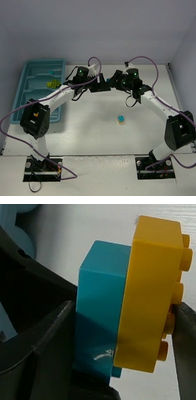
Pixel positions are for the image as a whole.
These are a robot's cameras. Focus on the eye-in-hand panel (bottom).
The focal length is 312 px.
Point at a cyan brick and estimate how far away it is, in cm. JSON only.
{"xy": [101, 305], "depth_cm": 13.0}
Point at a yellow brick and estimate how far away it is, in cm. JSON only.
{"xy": [146, 294], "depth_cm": 12.5}
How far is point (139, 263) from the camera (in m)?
0.120
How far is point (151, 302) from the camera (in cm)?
12.6
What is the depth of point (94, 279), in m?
0.125
